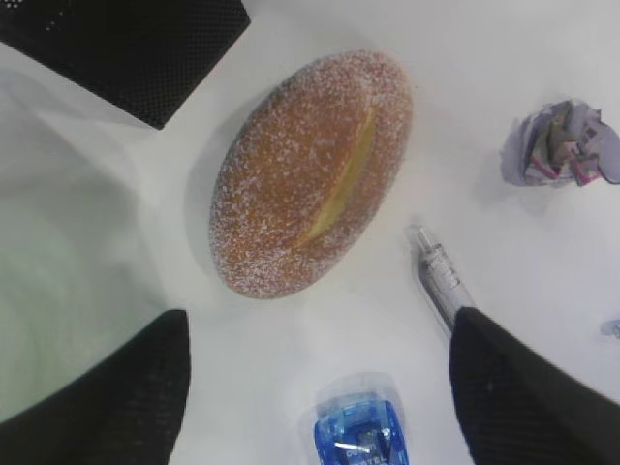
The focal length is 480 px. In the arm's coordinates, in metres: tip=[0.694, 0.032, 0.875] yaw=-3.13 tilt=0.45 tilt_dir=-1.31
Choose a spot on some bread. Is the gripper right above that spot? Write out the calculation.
Bread: at (308, 170)
Spot straight below the gripper: (342, 299)
Offset right in the picture ≈ -0.008 m
Offset up in the picture ≈ 0.051 m
Picture right, in the arm's axes = (cos(yaw), sin(yaw)) = (cos(-3.13), sin(-3.13)) = (-1.000, -0.012)
Picture up, in the arm's axes = (-sin(yaw), cos(yaw)) = (0.012, -1.000)
Move = offset right × picture right + offset up × picture up = -0.008 × (-1.000, -0.012) + 0.051 × (0.012, -1.000) = (0.009, -0.051) m
New position = tip + move = (0.694, 0.032) + (0.009, -0.051) = (0.703, -0.019) m
Distance to move = √(0.009² + (-0.051)²) = 0.052 m
Lined up (within 0.02 m)? 0.052 ≥ 0.02, so no
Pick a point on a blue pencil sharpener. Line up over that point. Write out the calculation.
Blue pencil sharpener: at (360, 433)
Spot straight below the gripper: (342, 299)
Offset right in the picture ≈ 0.008 m
Offset up in the picture ≈ -0.053 m
Picture right, in the arm's axes = (cos(yaw), sin(yaw)) = (cos(-3.13), sin(-3.13)) = (-1.000, -0.012)
Picture up, in the arm's axes = (-sin(yaw), cos(yaw)) = (0.012, -1.000)
Move = offset right × picture right + offset up × picture up = 0.008 × (-1.000, -0.012) + (-0.053) × (0.012, -1.000) = (-0.009, 0.053) m
New position = tip + move = (0.694, 0.032) + (-0.009, 0.053) = (0.685, 0.085) m
Distance to move = √((-0.009)² + 0.053²) = 0.054 m
Already lined up (within 0.02 m)? 0.054 ≥ 0.02, so no
